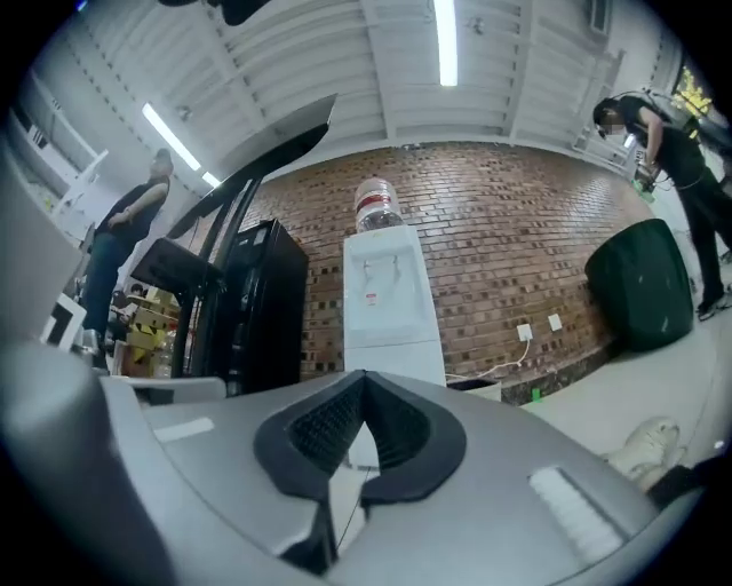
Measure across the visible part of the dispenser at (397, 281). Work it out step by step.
Real size ≈ 28.6 cm
Edges: (344, 282), (428, 281)
Size in the image = sqrt((428 - 344)^2 + (282 - 281)^2) = 84 px
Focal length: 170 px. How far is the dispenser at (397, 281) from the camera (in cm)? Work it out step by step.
Depth = focal length * real size / size in the image = 170 * 28.6 / 84 = 57.9 cm
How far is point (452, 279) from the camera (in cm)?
92.8
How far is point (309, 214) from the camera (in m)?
1.367
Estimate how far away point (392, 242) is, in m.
0.619
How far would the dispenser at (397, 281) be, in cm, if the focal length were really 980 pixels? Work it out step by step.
Depth = focal length * real size / size in the image = 980 * 28.6 / 84 = 333.7 cm
